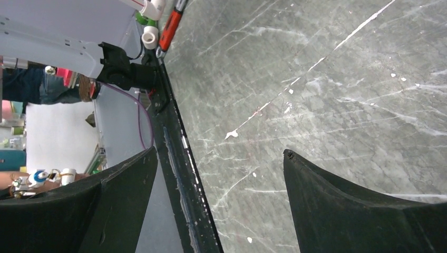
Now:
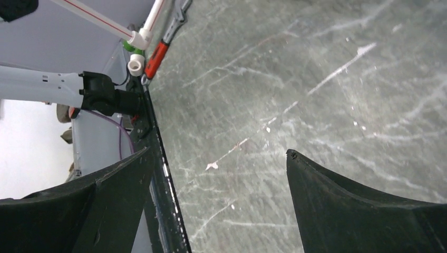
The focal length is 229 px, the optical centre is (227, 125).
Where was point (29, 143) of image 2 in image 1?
[57, 127]
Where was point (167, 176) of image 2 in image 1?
[186, 148]
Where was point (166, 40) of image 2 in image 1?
[179, 8]
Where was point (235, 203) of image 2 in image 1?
[257, 171]
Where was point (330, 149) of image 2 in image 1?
[362, 106]
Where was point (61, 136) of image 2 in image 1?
[86, 120]
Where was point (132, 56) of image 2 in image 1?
[145, 28]
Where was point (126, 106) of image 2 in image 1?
[143, 80]
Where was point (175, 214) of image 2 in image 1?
[196, 185]
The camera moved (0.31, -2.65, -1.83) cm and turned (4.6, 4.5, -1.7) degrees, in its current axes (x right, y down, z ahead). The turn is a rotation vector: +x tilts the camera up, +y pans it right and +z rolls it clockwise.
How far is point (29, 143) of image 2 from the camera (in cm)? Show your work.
In image 1: (57, 127)
Lens distortion: small
Corrected for the turn = (57, 127) rotated by (-4.6, -4.5, 1.7) degrees = (26, 140)
Disparity in x = 26 − 29 = -3 px, too small to triangulate
Depth by eye ≈ 226.0 cm
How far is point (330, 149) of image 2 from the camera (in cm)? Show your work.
In image 1: (362, 106)
Lens distortion: small
Corrected for the turn = (362, 106) rotated by (-4.6, -4.5, 1.7) degrees = (339, 128)
Disparity in y = 128 − 149 = -21 px
Pixels from centre = 128 − 125 = 3 px
Depth = (focal length × move down − pixels from centre × move ahead) / disparity = (229 × (-2.65) − 3 × (-1.83)) / (-21) = (-606.85 − (-5.49)) / (-21) = -601.36 / (-21) = 28.6 cm
